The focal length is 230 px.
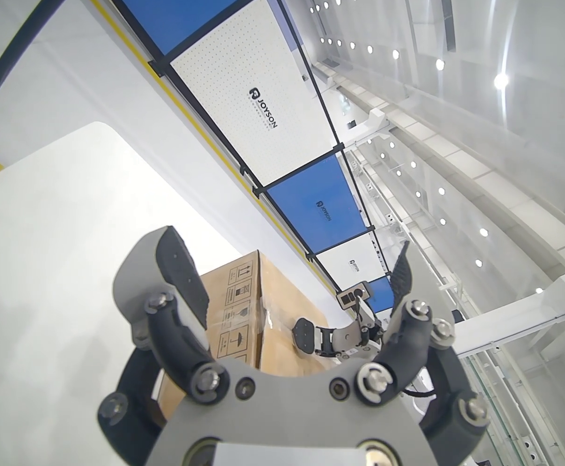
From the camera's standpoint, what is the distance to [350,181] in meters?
2.726

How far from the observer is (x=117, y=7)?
1651mm

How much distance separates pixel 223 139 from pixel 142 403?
2.486 metres

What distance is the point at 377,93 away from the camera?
7011mm

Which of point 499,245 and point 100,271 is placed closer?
point 100,271

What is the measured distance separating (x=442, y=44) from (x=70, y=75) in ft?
20.216

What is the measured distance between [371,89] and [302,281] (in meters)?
7.378

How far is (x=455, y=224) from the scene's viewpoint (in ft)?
19.550

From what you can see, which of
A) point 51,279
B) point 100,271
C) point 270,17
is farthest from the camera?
point 270,17

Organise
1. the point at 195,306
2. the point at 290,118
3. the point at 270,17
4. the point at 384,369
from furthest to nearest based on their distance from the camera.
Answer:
1. the point at 290,118
2. the point at 270,17
3. the point at 195,306
4. the point at 384,369

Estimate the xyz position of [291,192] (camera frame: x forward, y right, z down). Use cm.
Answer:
(278.6, 11.9, -50.3)

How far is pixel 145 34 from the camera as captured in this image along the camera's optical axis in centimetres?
170.6

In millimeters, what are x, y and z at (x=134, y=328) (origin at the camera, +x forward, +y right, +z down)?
(80, -53, 34)

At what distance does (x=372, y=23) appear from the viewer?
556.5 cm

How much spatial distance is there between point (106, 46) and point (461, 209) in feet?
23.211

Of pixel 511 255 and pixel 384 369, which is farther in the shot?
pixel 511 255

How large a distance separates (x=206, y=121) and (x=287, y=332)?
2.312 metres

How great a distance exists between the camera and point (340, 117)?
7.454m

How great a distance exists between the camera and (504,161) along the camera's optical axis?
4132mm

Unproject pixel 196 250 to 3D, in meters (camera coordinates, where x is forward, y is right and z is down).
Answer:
(0.500, -0.191, 0.038)

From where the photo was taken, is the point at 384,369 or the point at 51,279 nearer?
the point at 384,369

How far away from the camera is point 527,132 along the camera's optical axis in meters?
3.409

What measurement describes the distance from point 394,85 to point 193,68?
21.800 ft
